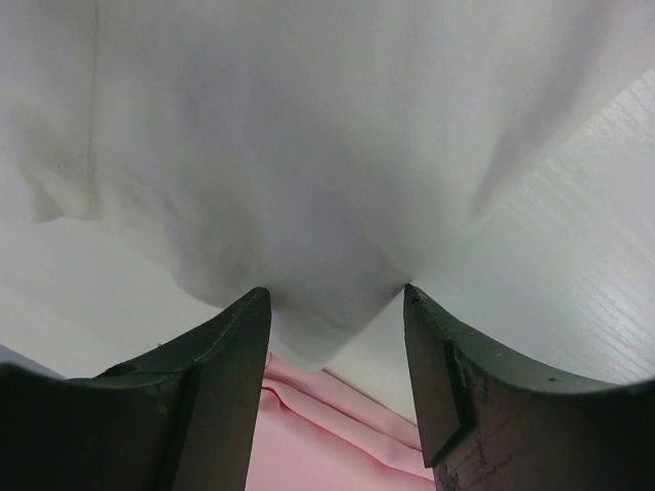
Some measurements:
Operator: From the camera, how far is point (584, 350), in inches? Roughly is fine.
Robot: 6 inches
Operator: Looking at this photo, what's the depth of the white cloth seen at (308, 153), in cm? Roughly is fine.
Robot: 13 centimeters
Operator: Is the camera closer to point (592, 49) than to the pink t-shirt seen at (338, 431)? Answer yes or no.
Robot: yes
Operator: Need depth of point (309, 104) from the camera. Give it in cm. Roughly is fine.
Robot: 12 centimeters
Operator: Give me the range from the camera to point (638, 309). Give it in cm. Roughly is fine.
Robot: 14 centimeters
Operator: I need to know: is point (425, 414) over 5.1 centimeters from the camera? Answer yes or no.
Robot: yes
